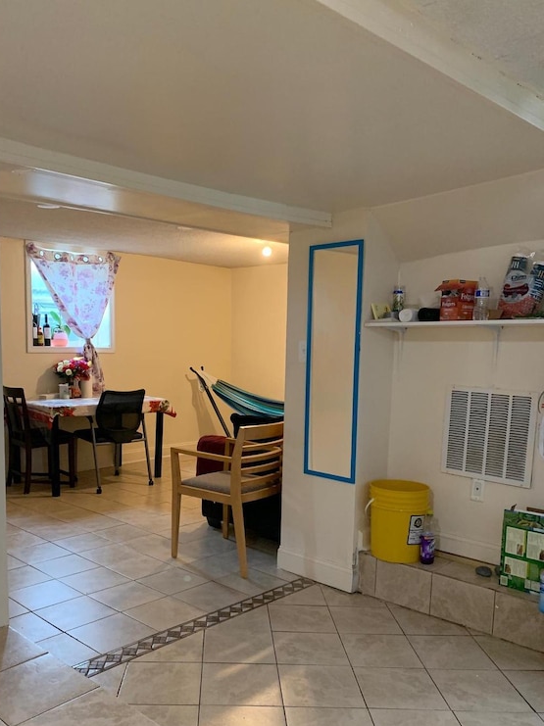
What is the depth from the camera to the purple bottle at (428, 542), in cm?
300.2
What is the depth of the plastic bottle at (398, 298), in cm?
307.8
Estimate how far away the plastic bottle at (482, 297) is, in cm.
279.3
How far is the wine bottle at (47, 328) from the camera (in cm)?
551.6
